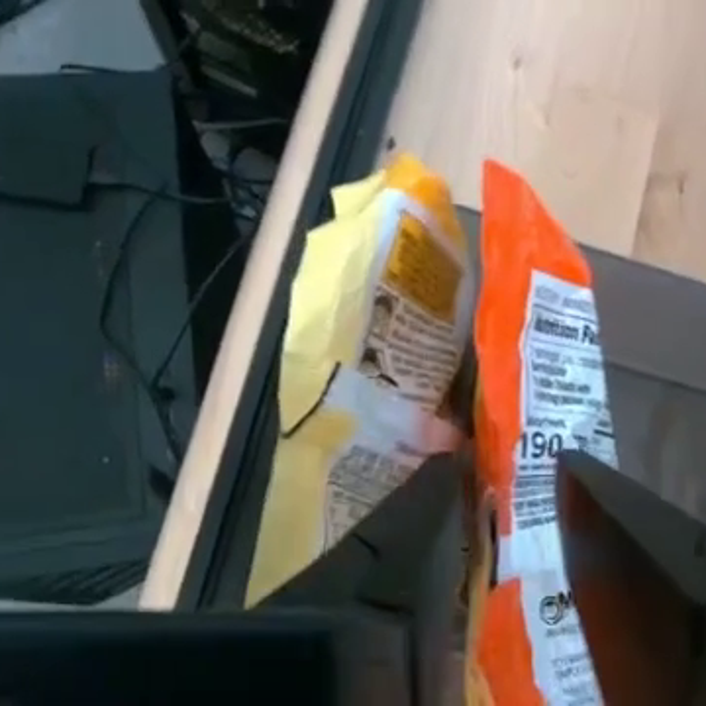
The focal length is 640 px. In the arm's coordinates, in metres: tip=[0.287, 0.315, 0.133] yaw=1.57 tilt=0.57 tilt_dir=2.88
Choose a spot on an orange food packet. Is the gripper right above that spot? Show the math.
Orange food packet: at (534, 393)
Going straight down, the gripper lands at: (494, 471)
Gap right in the image ~ 0.011 m
Gap up in the image ~ 0.015 m
Image right, in the arm's axes = (cos(yaw), sin(yaw)) = (cos(1.57), sin(1.57)) = (0.001, 1.000)
Image up, in the arm's axes = (-sin(yaw), cos(yaw)) = (-1.000, 0.001)
Move = gap right * image right + gap up * image up = 0.011 * (0.001, 1.000) + 0.015 * (-1.000, 0.001) = (-0.015, 0.011) m
New position = tip + move = (0.287, 0.315) + (-0.015, 0.011) = (0.272, 0.326) m
Length of the move = sqrt((-0.015)**2 + 0.011**2) = 0.019 m
Lined up (within 0.02 m)? 0.019 < 0.02, so yes
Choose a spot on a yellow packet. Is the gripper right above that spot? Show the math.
Yellow packet: at (369, 336)
Going straight down, the gripper lands at: (494, 471)
Gap right in the image ~ -0.023 m
Gap up in the image ~ 0.023 m
Image right, in the arm's axes = (cos(yaw), sin(yaw)) = (cos(1.57), sin(1.57)) = (0.001, 1.000)
Image up, in the arm's axes = (-sin(yaw), cos(yaw)) = (-1.000, 0.001)
Move = gap right * image right + gap up * image up = -0.023 * (0.001, 1.000) + 0.023 * (-1.000, 0.001) = (-0.023, -0.023) m
New position = tip + move = (0.287, 0.315) + (-0.023, -0.023) = (0.264, 0.292) m
Length of the move = sqrt((-0.023)**2 + (-0.023)**2) = 0.033 m
Lined up (within 0.02 m)? 0.033 >= 0.02, so no
